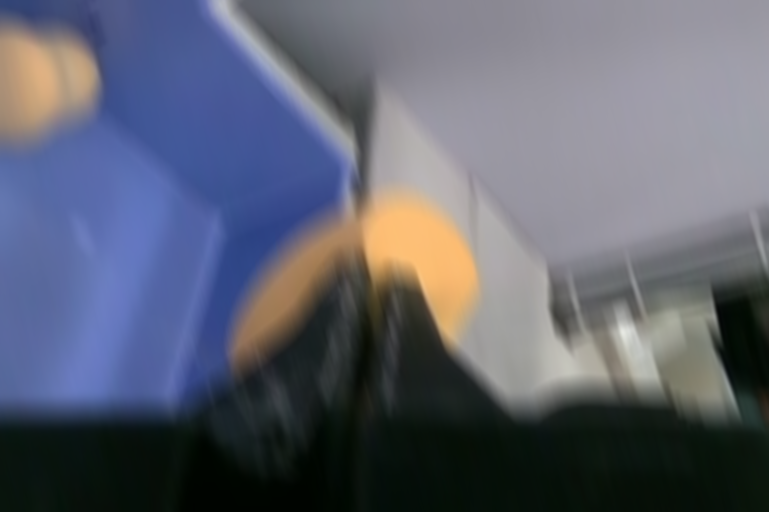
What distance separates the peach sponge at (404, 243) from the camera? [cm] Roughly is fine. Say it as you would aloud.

Fifteen centimetres.

